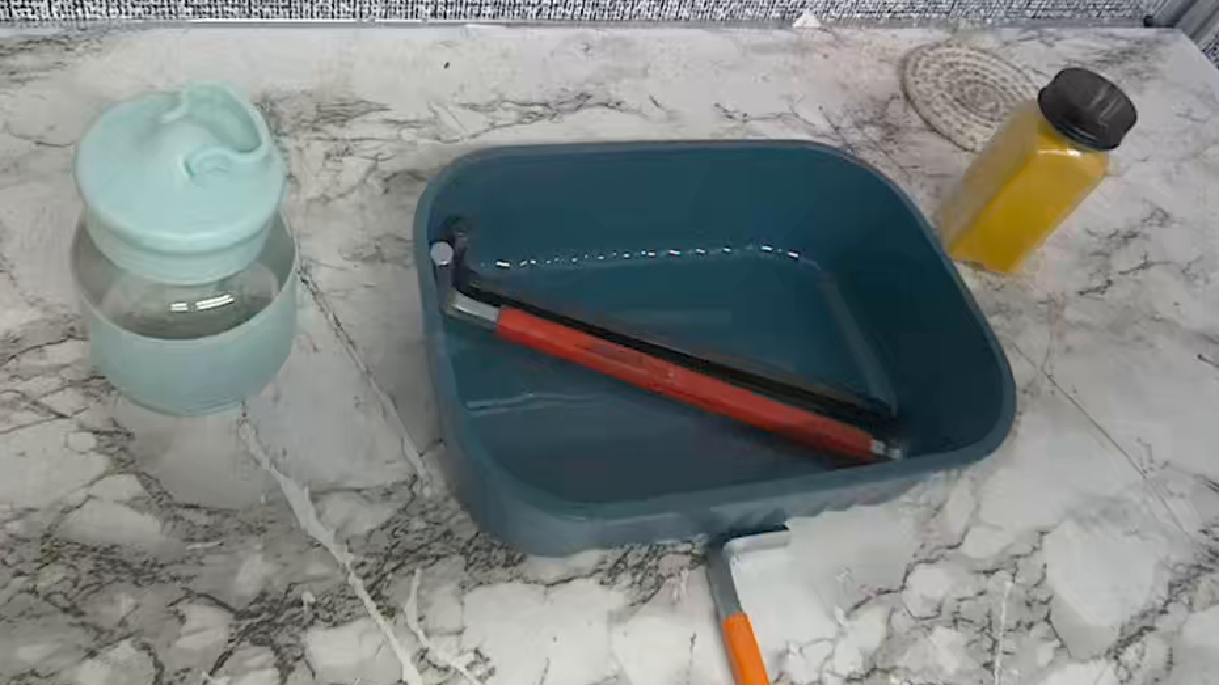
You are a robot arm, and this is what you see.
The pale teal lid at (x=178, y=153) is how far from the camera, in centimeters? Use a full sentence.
The depth of the pale teal lid at (x=178, y=153) is 28.7 centimeters.

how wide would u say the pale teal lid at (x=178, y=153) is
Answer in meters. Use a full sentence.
The pale teal lid at (x=178, y=153) is roughly 0.063 meters across.

